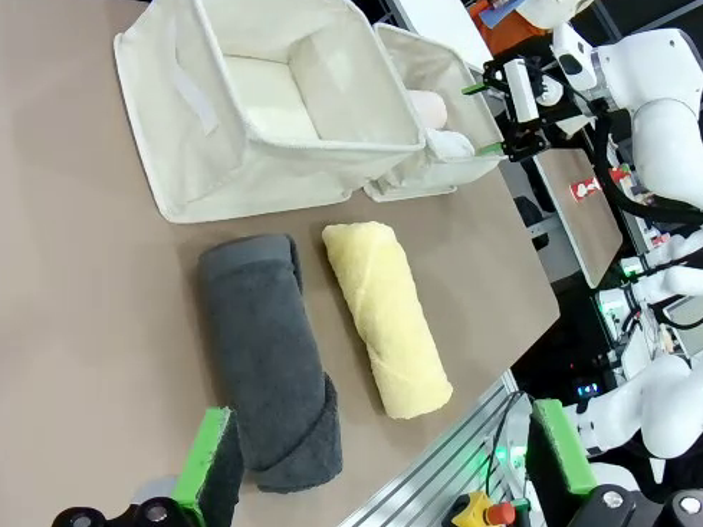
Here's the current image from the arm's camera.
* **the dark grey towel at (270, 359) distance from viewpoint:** 39.1 centimetres
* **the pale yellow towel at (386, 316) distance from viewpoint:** 53.6 centimetres
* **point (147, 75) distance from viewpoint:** 43.9 centimetres
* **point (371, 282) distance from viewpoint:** 54.3 centimetres
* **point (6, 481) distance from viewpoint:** 26.4 centimetres
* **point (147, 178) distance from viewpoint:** 44.4 centimetres
